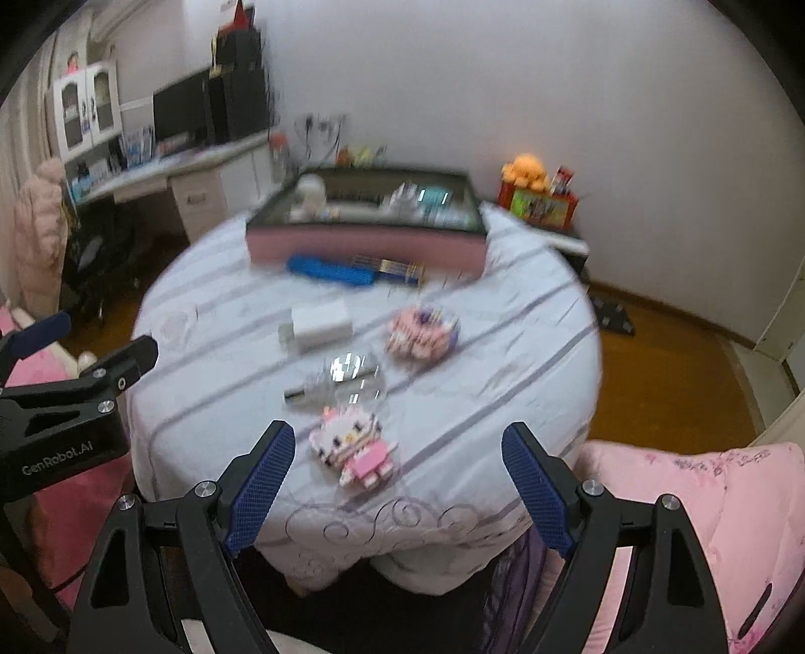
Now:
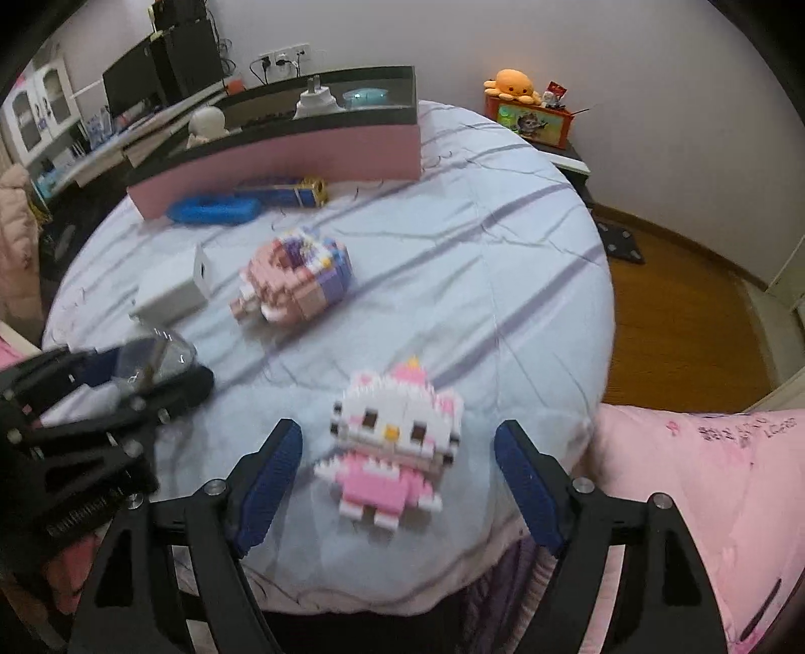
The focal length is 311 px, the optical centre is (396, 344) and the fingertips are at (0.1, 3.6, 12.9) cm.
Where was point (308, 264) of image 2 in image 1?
[441, 327]
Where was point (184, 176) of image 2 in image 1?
[306, 240]
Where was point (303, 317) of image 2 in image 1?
[435, 357]
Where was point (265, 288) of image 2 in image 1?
[416, 338]
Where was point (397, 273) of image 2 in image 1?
[482, 337]
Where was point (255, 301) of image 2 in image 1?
[407, 344]
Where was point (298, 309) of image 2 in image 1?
[434, 353]
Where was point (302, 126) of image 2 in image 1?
[411, 229]
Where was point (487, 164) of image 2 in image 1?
[524, 266]
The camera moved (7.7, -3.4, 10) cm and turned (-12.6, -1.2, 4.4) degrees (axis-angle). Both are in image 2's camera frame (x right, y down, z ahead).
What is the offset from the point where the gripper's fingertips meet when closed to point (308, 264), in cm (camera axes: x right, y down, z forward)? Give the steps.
Same point in image 1: (441, 327)
Lens distortion: small
With the camera's turn undone = (441, 327) rotated by (12.6, 1.2, -4.4) degrees = (445, 252)
Parallax in x = 445 - 308 = 137 px
Pixels from centre = 445 - 396 = 49 px
Depth = (focal length * move right - pixels from centre * move ahead) / parallax = (311 * 7.7 - 49 * 10) / 137 = (2394.7 - 490) / 137 = 1904.7 / 137 = 13.9 cm
Right of the camera: about -4.1 cm
Down from the camera: about -3.8 cm
From the fingertips = (right, down, depth) - fingertips = (-4.1, -3.8, 13.9) - (0.1, 3.6, 12.9) = (-4.2, -7.4, 1.0) cm
If I closed now, would that point be between the fingertips? no
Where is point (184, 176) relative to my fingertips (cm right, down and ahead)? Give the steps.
Same point in image 1: (306, 240)
Lens distortion: too large to triangulate
Estimated depth: about 18.8 cm
Right of the camera: about -17.9 cm
Down from the camera: about -14.3 cm
From the fingertips = (right, down, depth) - fingertips = (-17.9, -14.3, 18.8) - (0.1, 3.6, 12.9) = (-18.0, -17.9, 5.9) cm
If I closed now, would that point be between the fingertips? no
